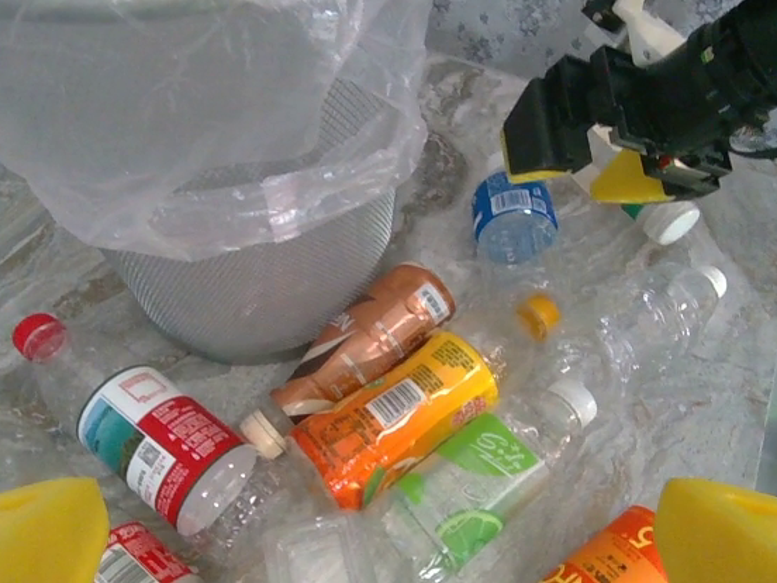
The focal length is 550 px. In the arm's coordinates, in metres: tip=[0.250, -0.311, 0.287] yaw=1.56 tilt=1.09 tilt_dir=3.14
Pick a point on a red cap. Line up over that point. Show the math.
Red cap: pixel (40, 335)
Spot straight below the gripper: below the picture
Error right in the picture: about -0.239 m
Error up in the picture: about 0.182 m
Picture right, in the arm's axes = (cos(yaw), sin(yaw)) = (cos(1.56), sin(1.56)) = (0.011, 1.000)
Picture up, in the arm's axes = (-sin(yaw), cos(yaw)) = (-1.000, 0.011)
Move = error right * picture right + error up * picture up = -0.239 * (0.011, 1.000) + 0.182 * (-1.000, 0.011) = (-0.185, -0.237) m
Goal = tip + move = (0.250, -0.311) + (-0.185, -0.237) = (0.065, -0.548) m
Length of the move = sqrt((-0.185)^2 + (-0.237)^2) = 0.301 m
Lined up already (within 0.02 m)? 0.301 >= 0.02, so no
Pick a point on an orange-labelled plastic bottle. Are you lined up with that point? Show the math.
Orange-labelled plastic bottle: pixel (393, 414)
Spot straight below the gripper: below the picture
Error right in the picture: about 0.006 m
Error up in the picture: about 0.114 m
Picture right, in the arm's axes = (cos(yaw), sin(yaw)) = (cos(1.56), sin(1.56)) = (0.011, 1.000)
Picture up, in the arm's axes = (-sin(yaw), cos(yaw)) = (-1.000, 0.011)
Move = error right * picture right + error up * picture up = 0.006 * (0.011, 1.000) + 0.114 * (-1.000, 0.011) = (-0.114, 0.007) m
Goal = tip + move = (0.250, -0.311) + (-0.114, 0.007) = (0.136, -0.304) m
Length of the move = sqrt((-0.114)^2 + 0.007^2) = 0.114 m
Lined up (within 0.02 m)? 0.114 >= 0.02, so no
